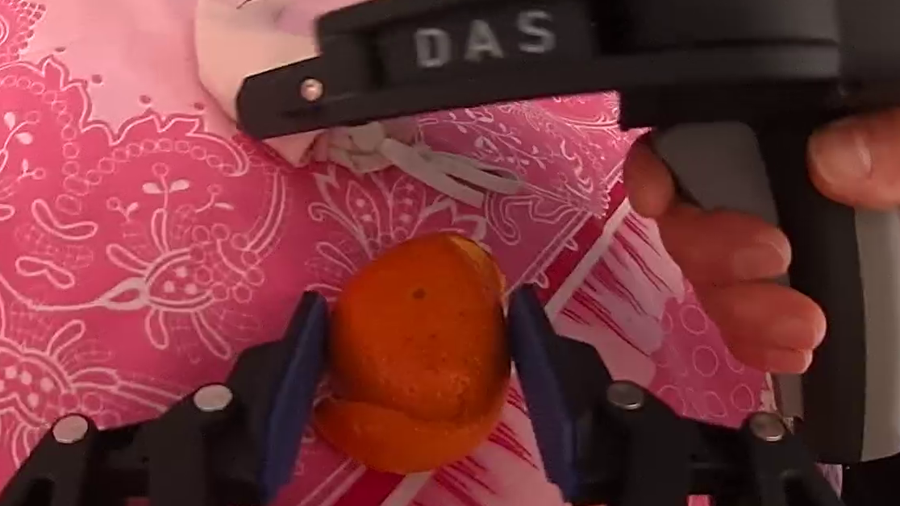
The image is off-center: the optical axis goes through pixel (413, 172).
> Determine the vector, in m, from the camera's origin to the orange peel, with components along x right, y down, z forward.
[0.001, 0.039, 0.102]
